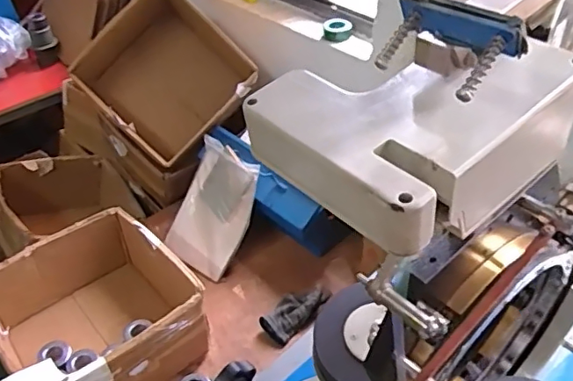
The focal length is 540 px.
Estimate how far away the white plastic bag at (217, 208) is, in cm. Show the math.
Endpoints: (234, 153), (190, 266)
True size ~ 27.5 cm
Size in the image = sqrt((234 - 190)**2 + (266 - 153)**2) = 121 px
Depth = focal length * true size / size in the image = 540 * 27.5 / 121 = 122.7 cm
